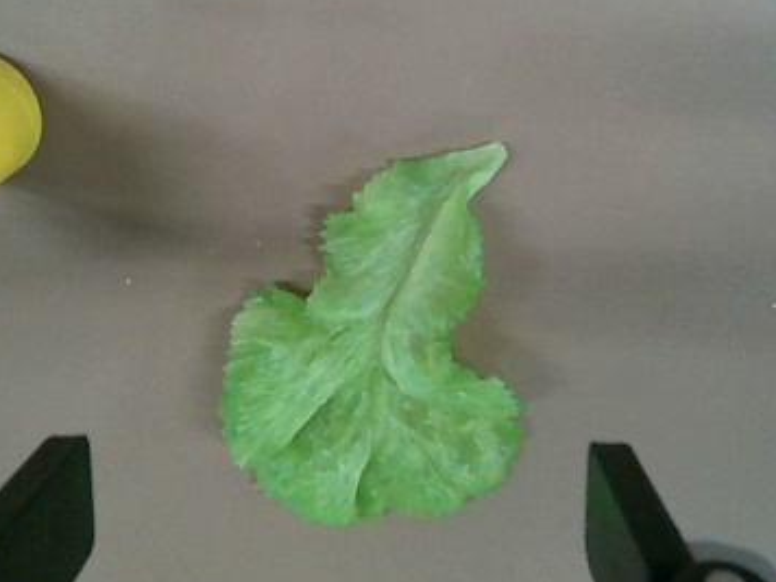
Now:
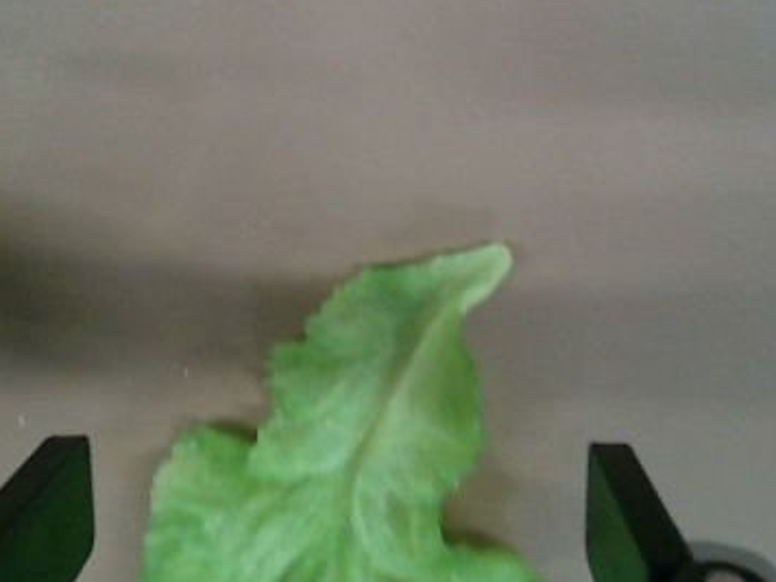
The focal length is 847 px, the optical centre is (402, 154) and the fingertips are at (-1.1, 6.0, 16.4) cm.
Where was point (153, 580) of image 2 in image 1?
[231, 398]
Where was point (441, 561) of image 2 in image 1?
[451, 377]
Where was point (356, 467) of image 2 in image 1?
[386, 316]
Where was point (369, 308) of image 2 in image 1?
[399, 191]
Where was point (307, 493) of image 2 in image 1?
[347, 338]
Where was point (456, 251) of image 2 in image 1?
[466, 148]
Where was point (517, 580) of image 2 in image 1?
[508, 397]
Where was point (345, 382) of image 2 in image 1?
[379, 248]
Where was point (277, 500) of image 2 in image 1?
[325, 342]
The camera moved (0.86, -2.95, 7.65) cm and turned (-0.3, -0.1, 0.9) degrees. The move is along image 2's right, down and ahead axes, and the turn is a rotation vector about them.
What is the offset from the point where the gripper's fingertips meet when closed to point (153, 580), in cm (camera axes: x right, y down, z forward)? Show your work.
Same point in image 1: (231, 398)
Lens distortion: small
Corrected for the turn = (231, 398) rotated by (0.3, 0.1, -0.9) degrees = (237, 396)
Shift in y = 396 - 580 = -184 px
Pixels from centre = 396 - 154 = 242 px
Depth = (focal length * move down - pixels from centre * move ahead) / shift = (847 * (-2.95) - 242 * 7.65) / (-184) = (-2498.65 - 1851.3) / (-184) = -4349.95 / (-184) = 23.6 cm
Right of the camera = (x - centre x) * depth / focal length = (153 - 402) * 23.6 / 847 = -6.9 cm
Down from the camera = (y - centre y) * depth / focal length = (580 - 154) * 23.6 / 847 = 11.9 cm
Offset = (right, down, depth) - fingertips = (-6.9, 11.9, 23.6) - (-1.1, 6.0, 16.4) = (-5.8, 5.9, 7.2) cm
Between the fingers? no
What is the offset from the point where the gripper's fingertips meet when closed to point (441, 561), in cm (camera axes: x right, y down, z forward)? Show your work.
Same point in image 1: (451, 377)
Lens distortion: small
Corrected for the turn = (451, 377) rotated by (0.3, 0.1, -0.9) degrees = (456, 371)
Shift in y = 371 - 561 = -190 px
Pixels from centre = 371 - 154 = 217 px
Depth = (focal length * move down - pixels from centre * move ahead) / shift = (847 * (-2.95) - 217 * 7.65) / (-190) = (-2498.65 - 1660.05) / (-190) = -4158.7 / (-190) = 21.9 cm
Right of the camera = (x - centre x) * depth / focal length = (441 - 402) * 21.9 / 847 = 1.0 cm
Down from the camera = (y - centre y) * depth / focal length = (561 - 154) * 21.9 / 847 = 10.5 cm
Offset = (right, down, depth) - fingertips = (1.0, 10.5, 21.9) - (-1.1, 6.0, 16.4) = (2.1, 4.5, 5.5) cm
Between the fingers? no
